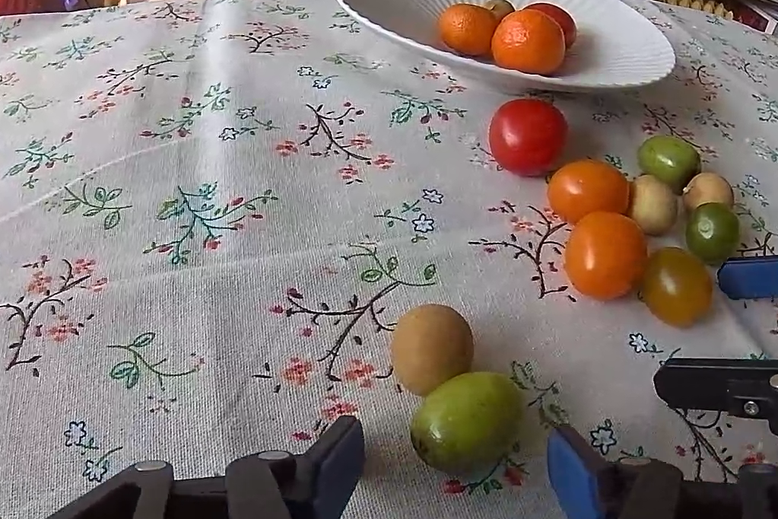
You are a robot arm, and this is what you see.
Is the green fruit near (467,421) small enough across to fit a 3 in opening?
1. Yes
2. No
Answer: 1.
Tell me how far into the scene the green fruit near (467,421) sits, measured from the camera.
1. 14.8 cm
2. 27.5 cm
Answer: 1.
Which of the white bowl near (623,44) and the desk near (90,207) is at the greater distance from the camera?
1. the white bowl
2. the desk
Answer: 1.
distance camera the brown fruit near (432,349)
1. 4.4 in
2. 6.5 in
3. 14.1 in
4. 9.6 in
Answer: 2.
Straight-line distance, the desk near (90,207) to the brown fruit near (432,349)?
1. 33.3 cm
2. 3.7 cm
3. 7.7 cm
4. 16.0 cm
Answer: 4.
